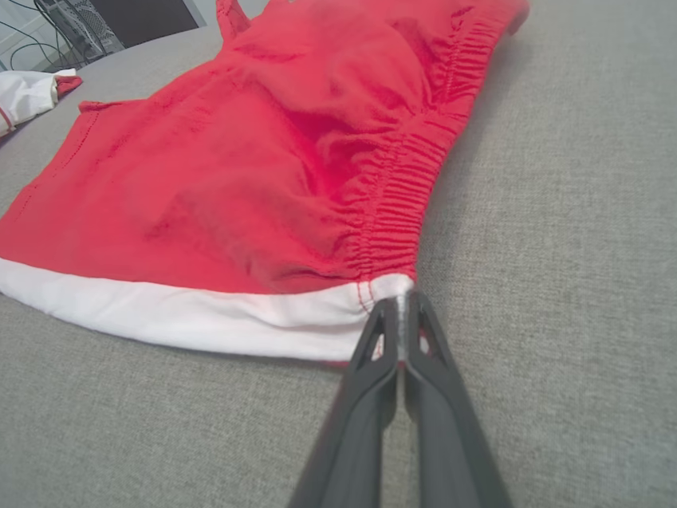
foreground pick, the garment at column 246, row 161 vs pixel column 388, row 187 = Pixel column 388, row 187
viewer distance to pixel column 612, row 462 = 7.8 cm
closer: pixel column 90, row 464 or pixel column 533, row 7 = Pixel column 90, row 464
